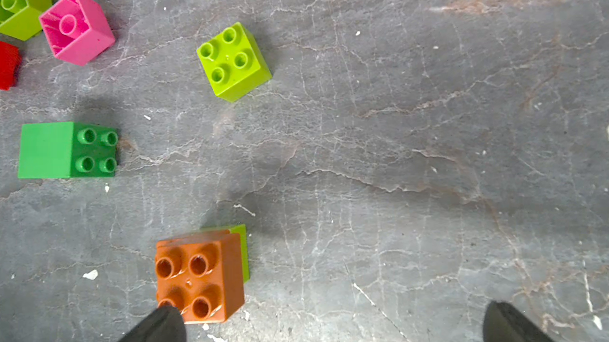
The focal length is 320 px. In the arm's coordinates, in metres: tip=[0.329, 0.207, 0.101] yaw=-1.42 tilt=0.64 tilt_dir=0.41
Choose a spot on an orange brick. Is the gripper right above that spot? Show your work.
Orange brick: pixel (199, 273)
Going straight down, the gripper lands at: (365, 257)
Offset right in the picture ~ -0.064 m
Offset up in the picture ~ 0.002 m
Picture right, in the arm's axes = (cos(yaw), sin(yaw)) = (cos(-1.42), sin(-1.42)) = (0.150, -0.989)
Picture up, in the arm's axes = (-sin(yaw), cos(yaw)) = (0.989, 0.150)
Move = offset right * picture right + offset up * picture up = -0.064 * (0.150, -0.989) + 0.002 * (0.989, 0.150) = (-0.008, 0.064) m
Target = tip + move = (0.329, 0.207) + (-0.008, 0.064) = (0.321, 0.271) m
Distance to move = sqrt((-0.008)**2 + 0.064**2) = 0.064 m
Lined up (within 0.02 m)? 0.064 >= 0.02, so no
